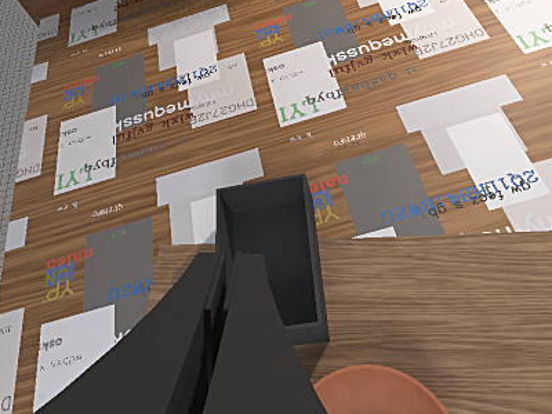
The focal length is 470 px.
Quick check: how far is the tray at (282, 244) from the spot at (522, 374)? Answer: 22.9 cm
Which is the closer of the two, the tray at (282, 244) or the spot at (22, 217)? Answer: the tray at (282, 244)
Distance from the spot at (13, 402) to the spot at (22, 217)? Answer: 21.5 cm
depth from camera for the spot at (3, 318) Answer: 49.3 cm
What's the depth of the spot at (522, 374) in this frame? Answer: 35.8 cm
Tell me the distance from the viewpoint to the spot at (111, 275). Answer: 49.1 cm
Estimate, in the real 3D scene, the distance from the spot at (8, 356) to the spot at (111, 275). Answer: 12.3 cm
Estimate the camera's range to the spot at (13, 402). Answer: 44.3 cm
